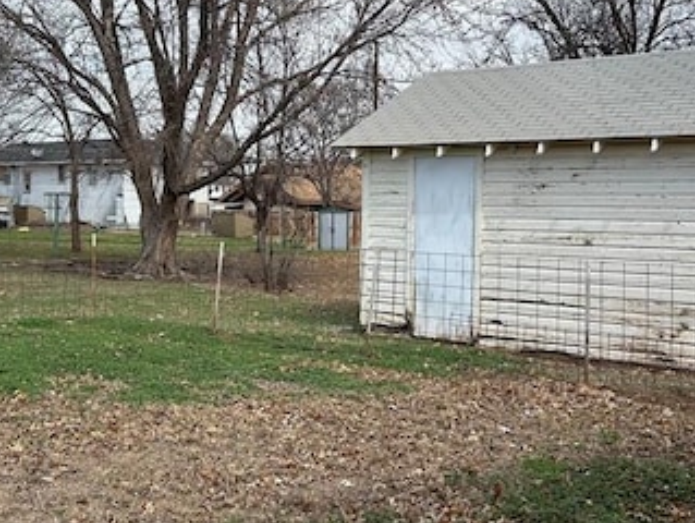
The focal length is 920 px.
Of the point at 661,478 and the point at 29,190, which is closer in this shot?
the point at 661,478

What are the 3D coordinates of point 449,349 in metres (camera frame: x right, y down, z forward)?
(1.28, 1.10, 11.60)

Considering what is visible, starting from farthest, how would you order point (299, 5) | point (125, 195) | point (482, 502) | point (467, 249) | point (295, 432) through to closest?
point (125, 195) > point (299, 5) > point (467, 249) > point (295, 432) > point (482, 502)

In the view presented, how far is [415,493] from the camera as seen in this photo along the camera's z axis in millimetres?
5419

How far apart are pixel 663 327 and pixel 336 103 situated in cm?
1662

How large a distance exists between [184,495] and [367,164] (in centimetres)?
837

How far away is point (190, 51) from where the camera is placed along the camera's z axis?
20528 mm

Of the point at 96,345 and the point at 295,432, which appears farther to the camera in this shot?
the point at 96,345

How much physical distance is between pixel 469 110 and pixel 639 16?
15.6 metres

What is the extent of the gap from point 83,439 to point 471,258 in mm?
6850

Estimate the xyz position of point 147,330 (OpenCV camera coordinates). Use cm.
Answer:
(-250, 85, 1144)

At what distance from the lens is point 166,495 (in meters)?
5.21

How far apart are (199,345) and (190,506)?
5.54m

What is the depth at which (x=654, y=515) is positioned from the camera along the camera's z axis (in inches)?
203

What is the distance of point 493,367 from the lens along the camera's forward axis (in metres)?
10.3

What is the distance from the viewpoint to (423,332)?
41.6ft

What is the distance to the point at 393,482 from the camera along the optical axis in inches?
221

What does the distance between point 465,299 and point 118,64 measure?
11.3 meters

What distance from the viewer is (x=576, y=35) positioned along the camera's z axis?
2661cm

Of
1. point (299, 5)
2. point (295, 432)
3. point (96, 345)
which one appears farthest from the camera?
point (299, 5)

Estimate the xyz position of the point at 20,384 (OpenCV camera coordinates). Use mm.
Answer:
(-2804, 1053, 7870)

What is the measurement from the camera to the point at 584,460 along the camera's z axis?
6.21 meters
